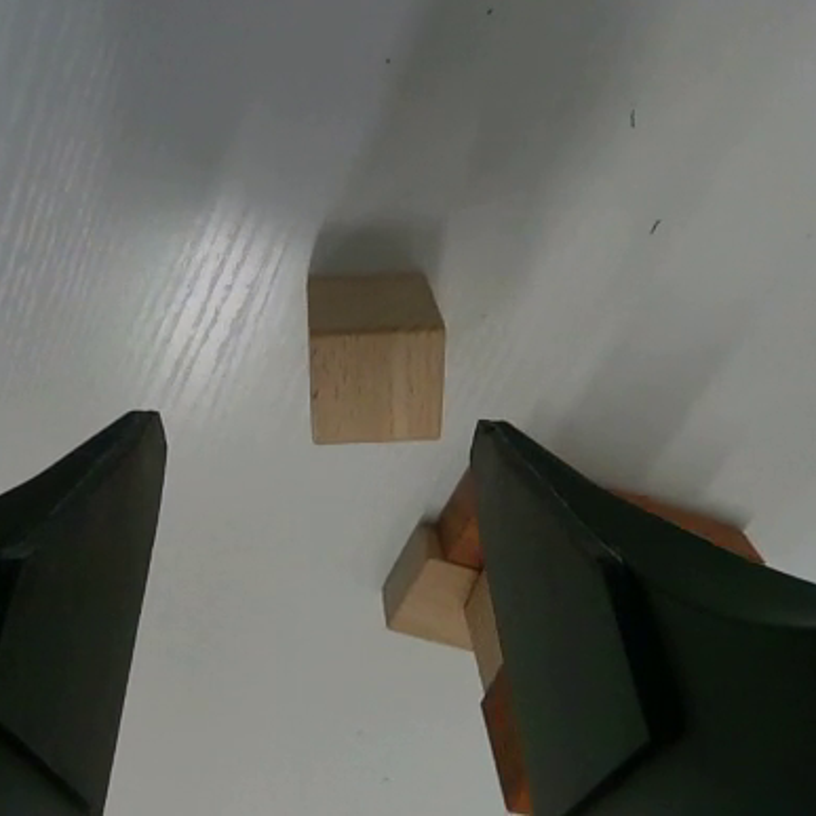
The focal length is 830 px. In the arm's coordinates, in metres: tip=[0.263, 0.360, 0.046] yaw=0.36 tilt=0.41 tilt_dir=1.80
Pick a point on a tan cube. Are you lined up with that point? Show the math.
Tan cube: pixel (378, 329)
Going straight down, the gripper lands at: (301, 349)
Gap right in the image ≈ 0.016 m
Gap up in the image ≈ 0.003 m
Image right, in the arm's axes = (cos(yaw), sin(yaw)) = (cos(0.36), sin(0.36)) = (0.936, 0.352)
Image up, in the arm's axes = (-sin(yaw), cos(yaw)) = (-0.352, 0.936)
Move = gap right · image right + gap up · image up = 0.016 · (0.936, 0.352) + 0.003 · (-0.352, 0.936) = (0.014, 0.008) m
Target = tip + move = (0.263, 0.360) + (0.014, 0.008) = (0.277, 0.368) m
Length of the move = √(0.014² + 0.008²) = 0.016 m
Lined up (within 0.02 m)? 0.016 < 0.02, so yes
